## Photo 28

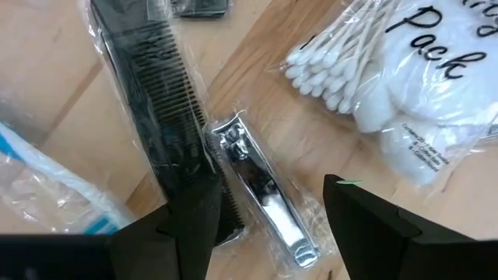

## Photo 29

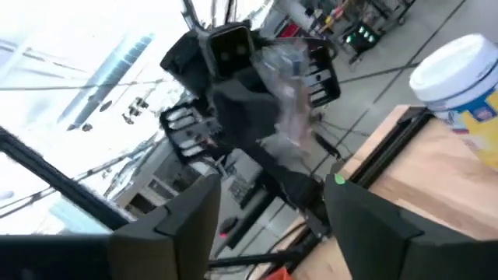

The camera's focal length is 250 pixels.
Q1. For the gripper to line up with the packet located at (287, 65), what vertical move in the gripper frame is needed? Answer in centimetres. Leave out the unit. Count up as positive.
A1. +4.5

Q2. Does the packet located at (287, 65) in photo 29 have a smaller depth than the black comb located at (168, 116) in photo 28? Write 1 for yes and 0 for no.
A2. 0

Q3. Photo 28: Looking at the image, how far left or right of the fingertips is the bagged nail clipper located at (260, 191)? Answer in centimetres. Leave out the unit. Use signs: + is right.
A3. -0.5

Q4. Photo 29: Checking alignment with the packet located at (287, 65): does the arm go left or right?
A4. right

